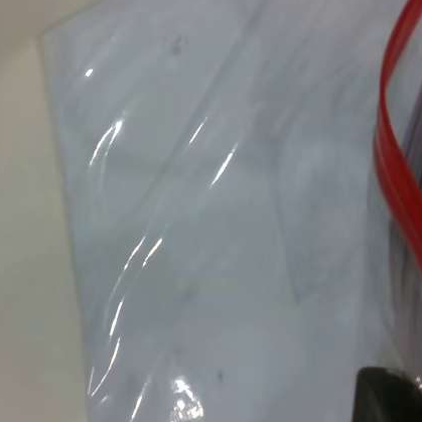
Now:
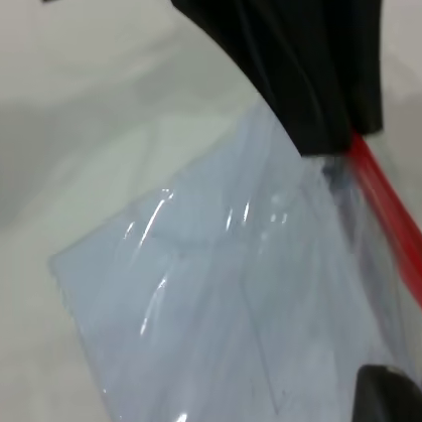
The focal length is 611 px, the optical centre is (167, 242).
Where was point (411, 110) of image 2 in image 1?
out of view
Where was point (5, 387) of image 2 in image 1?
[3, 299]
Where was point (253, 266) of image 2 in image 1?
[281, 125]
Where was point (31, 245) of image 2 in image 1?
[15, 134]
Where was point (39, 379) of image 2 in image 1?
[39, 287]
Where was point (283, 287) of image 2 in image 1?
[321, 147]
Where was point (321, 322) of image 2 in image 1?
[374, 185]
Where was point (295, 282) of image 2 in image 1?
[337, 138]
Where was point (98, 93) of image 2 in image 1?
out of view
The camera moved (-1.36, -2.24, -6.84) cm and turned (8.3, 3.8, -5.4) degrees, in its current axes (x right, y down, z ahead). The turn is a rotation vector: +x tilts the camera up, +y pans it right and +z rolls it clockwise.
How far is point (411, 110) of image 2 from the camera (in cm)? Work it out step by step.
In image 1: out of view, so can't triangulate
Depth: about 36.7 cm
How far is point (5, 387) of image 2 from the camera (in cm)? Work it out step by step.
In image 1: (3, 299)
Lens distortion: small
Corrected for the turn = (3, 299) rotated by (-8.3, -3.8, 5.4) degrees = (-55, 374)
Disparity in x = -55 - 5 = -60 px
Pixels from centre = -55 - 167 = -222 px
Depth = (focal length * move right - pixels from centre * move ahead) / disparity = (611 * (-1.36) - (-222) * (-6.84)) / (-60) = (-830.96 - 1518.48) / (-60) = -2349.44 / (-60) = 39.2 cm
